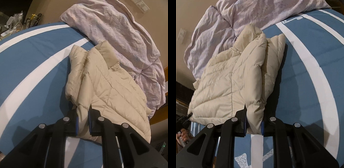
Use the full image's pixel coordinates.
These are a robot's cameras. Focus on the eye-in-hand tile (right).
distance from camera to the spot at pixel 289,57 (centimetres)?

16.8

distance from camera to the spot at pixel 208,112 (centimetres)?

14.6

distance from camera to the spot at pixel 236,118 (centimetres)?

7.6

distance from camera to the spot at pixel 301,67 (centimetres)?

13.9

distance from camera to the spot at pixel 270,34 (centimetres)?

26.6

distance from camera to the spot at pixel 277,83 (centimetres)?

15.8

